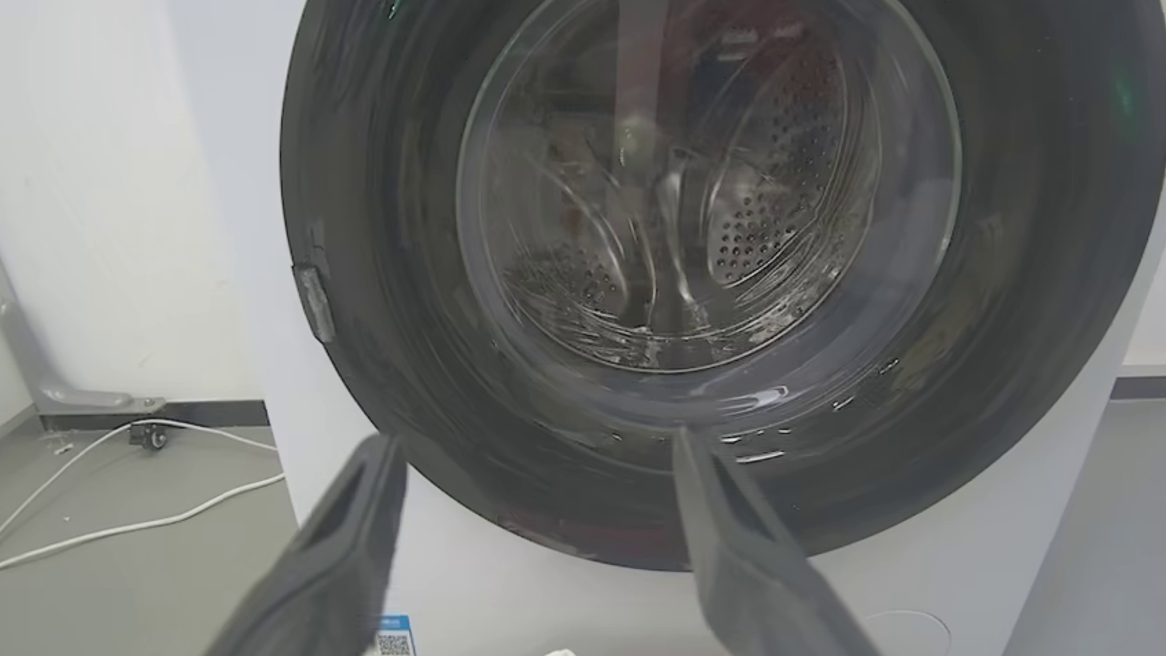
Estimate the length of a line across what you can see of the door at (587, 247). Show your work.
Actual span ≈ 48.8 cm
Edges: (290, 247), (1139, 247)
Apparent span = 1139 - 290 = 849 px
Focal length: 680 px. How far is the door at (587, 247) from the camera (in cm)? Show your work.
Depth = focal length * actual span / apparent span = 680 * 48.8 / 849 = 39.1 cm
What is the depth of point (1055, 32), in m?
0.33
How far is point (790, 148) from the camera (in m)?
0.43
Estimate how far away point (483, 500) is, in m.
0.48
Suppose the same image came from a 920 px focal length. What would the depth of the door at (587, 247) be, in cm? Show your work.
Depth = focal length * actual span / apparent span = 920 * 48.8 / 849 = 52.9 cm
